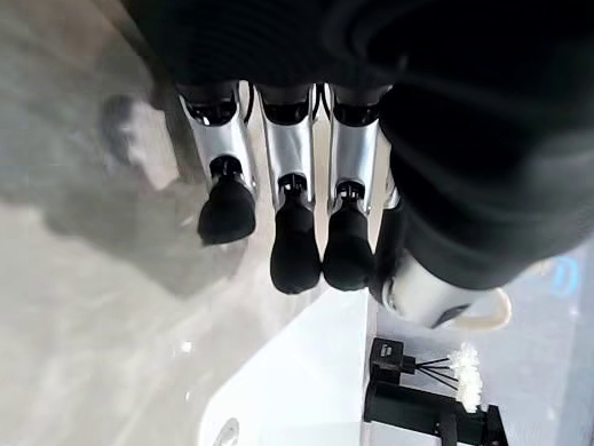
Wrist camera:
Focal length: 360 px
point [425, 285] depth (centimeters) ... 8.5
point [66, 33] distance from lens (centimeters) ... 9.0
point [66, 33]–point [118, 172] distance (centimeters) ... 3.8
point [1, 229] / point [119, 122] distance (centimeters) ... 4.0
